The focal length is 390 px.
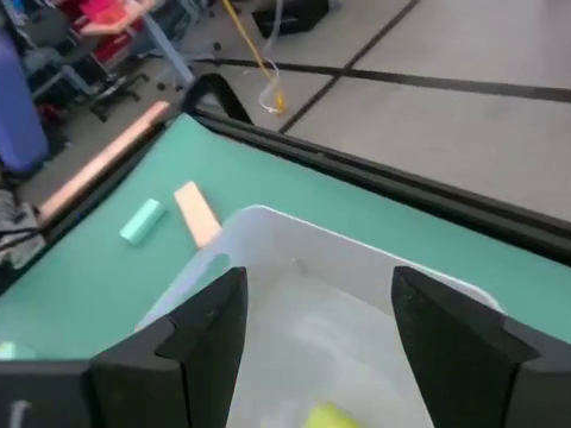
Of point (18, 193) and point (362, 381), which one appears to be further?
point (18, 193)

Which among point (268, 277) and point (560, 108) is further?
point (560, 108)

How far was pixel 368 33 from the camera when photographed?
7.679 feet

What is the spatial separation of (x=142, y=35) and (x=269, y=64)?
1136mm

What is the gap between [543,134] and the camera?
1333 millimetres

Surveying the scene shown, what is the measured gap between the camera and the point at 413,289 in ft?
0.298

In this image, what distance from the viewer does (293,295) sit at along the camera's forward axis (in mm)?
311

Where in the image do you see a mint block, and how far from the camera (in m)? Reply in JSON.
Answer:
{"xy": [143, 220], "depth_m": 0.465}

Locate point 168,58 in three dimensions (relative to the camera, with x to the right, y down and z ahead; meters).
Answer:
(-0.778, -1.029, 2.543)

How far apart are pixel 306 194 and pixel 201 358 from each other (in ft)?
1.077

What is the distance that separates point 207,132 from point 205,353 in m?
0.513

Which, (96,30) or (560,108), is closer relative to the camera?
(560,108)

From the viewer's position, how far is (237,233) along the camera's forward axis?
11.22 inches

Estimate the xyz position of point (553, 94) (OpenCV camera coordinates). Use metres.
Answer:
(0.993, -0.442, 1.425)

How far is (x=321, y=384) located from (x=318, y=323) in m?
0.044

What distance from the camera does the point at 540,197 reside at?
1.191m

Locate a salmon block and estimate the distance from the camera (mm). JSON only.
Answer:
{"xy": [196, 214], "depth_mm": 425}

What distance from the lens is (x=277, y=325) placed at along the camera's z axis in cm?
30.0

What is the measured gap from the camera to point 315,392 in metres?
0.256
